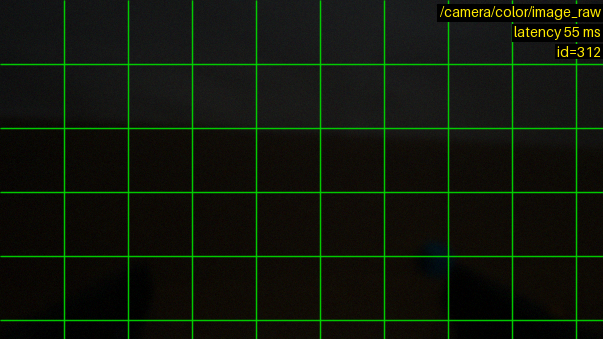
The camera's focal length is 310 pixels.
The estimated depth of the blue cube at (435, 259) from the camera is 33.2 cm.
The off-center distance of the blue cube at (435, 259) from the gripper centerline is 14.2 cm to the right.
